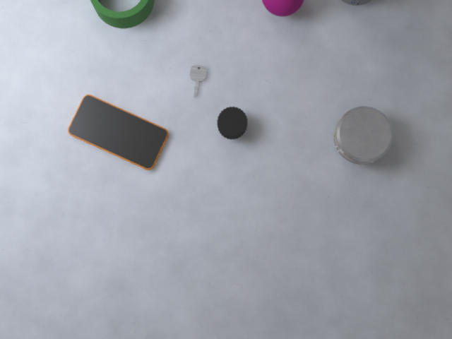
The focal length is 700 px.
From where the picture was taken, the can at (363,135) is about 103.4 cm away.
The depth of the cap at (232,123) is 104.2 cm.
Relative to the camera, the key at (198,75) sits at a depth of 107.6 cm.
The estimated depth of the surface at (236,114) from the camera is 104.3 cm.
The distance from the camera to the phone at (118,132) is 105.9 cm.
